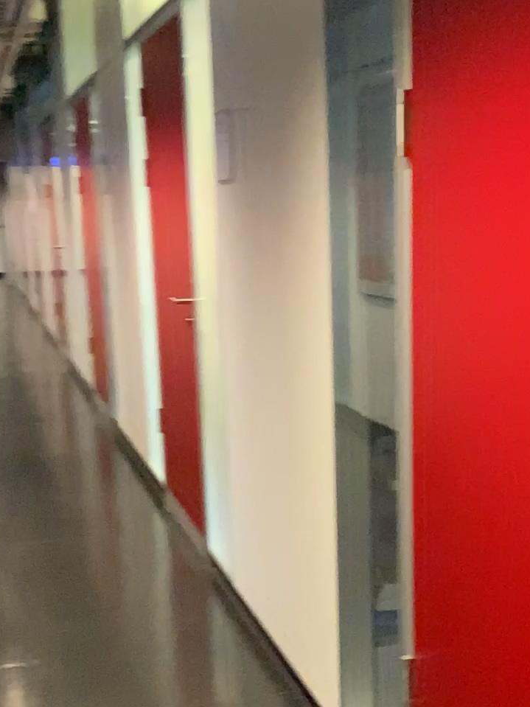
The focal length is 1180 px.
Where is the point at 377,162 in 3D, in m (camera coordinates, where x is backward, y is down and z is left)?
(-2.70, -0.43, -0.25)

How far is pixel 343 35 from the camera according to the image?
277 cm

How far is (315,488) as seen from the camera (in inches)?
118

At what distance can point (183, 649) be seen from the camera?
375 cm

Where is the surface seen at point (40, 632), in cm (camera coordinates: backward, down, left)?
(-396, 95, 77)

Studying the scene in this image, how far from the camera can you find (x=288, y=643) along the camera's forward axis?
11.1 feet

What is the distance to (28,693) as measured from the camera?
345cm

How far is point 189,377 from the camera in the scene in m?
4.57

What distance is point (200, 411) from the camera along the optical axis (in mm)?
4367

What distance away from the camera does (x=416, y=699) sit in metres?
2.39

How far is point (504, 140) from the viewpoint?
1.86 m

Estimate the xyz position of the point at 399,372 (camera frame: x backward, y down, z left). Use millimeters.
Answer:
(-2660, 44, -303)
